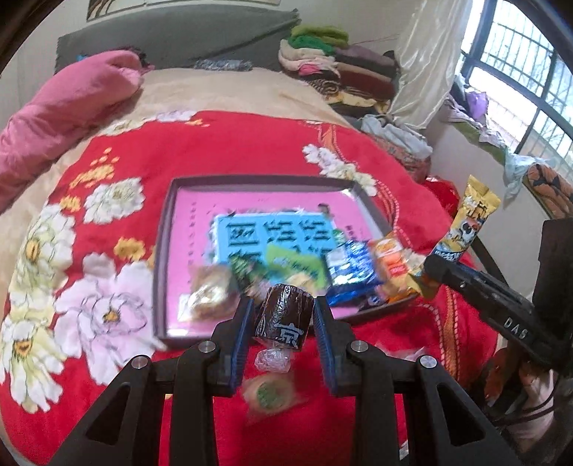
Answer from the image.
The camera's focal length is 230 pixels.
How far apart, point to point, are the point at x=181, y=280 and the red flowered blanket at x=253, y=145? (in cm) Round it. 33
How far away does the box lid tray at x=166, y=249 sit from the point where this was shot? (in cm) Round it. 24
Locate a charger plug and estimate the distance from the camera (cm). Not in this picture
